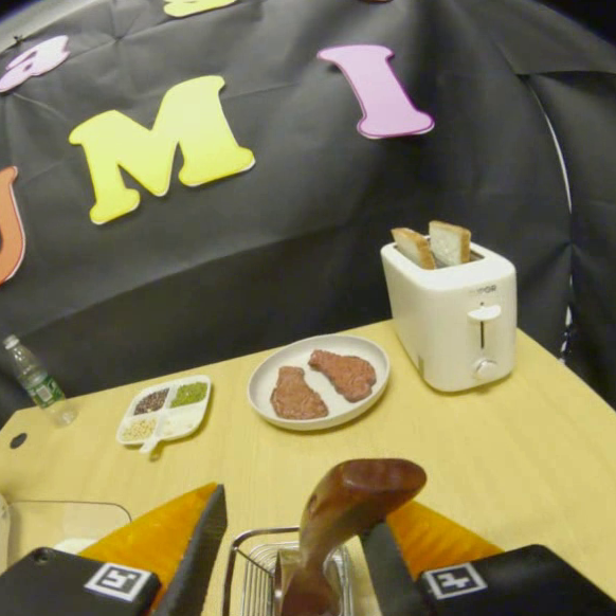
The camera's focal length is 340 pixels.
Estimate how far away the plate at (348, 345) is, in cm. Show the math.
Real span ≈ 20.0 cm
Opposite edges: (249, 402), (389, 363)
Span in pixels = √((389 - 249)² + (402 - 363)²) = 145 px
Distance = focal length × real span / span in pixels = 340 × 20.0 / 145 = 46.9 cm
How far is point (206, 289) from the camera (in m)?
0.649
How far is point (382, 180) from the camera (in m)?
0.572
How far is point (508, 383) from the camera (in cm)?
36.4
